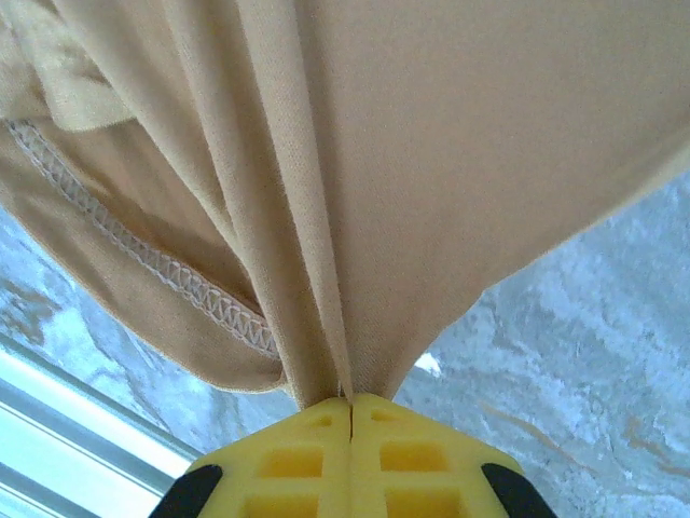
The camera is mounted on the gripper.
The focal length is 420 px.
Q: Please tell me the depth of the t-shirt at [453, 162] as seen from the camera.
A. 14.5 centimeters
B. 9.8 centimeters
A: B.
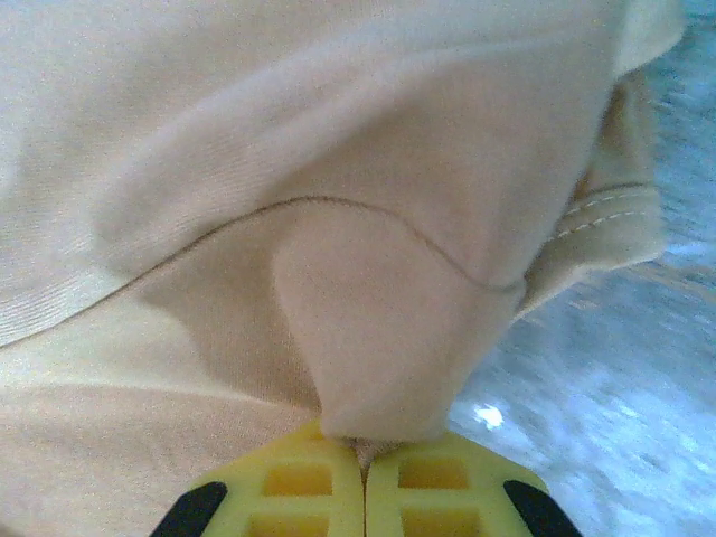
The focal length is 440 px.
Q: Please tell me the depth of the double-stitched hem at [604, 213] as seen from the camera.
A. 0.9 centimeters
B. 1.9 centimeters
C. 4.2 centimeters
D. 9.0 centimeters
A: D.
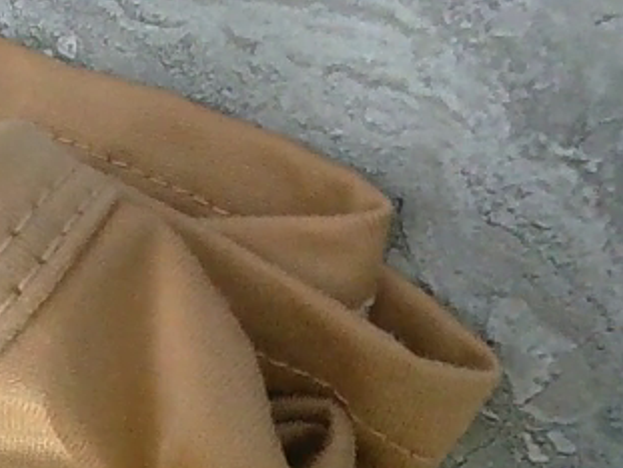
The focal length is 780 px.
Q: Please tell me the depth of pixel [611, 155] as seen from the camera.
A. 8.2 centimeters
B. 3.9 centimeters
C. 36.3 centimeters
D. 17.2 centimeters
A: A.
